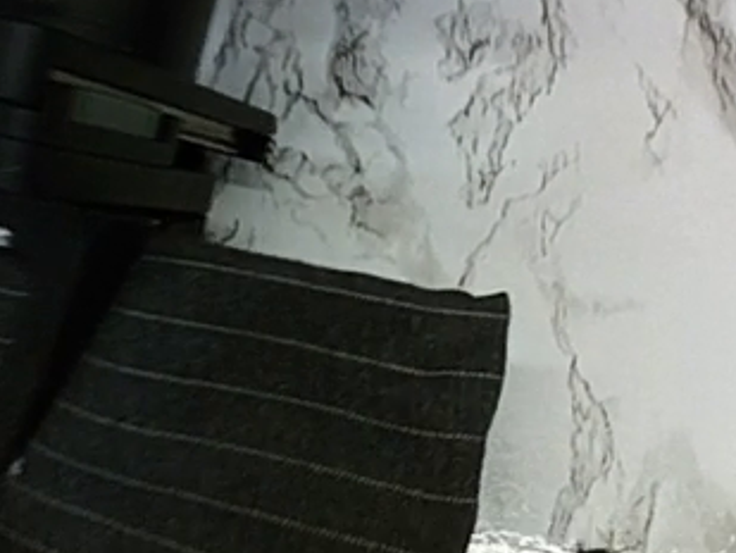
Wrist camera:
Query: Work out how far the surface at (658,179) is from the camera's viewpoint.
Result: 9.0 in
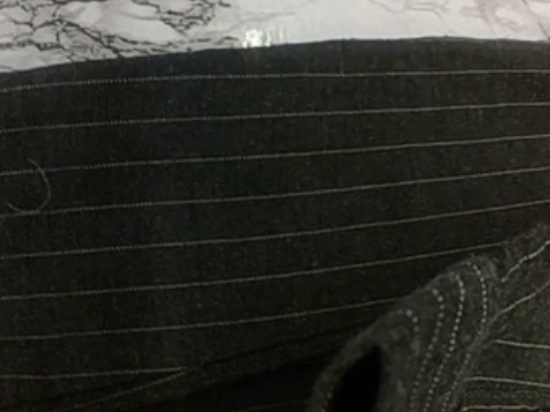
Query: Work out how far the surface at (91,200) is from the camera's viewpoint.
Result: 5.8 in
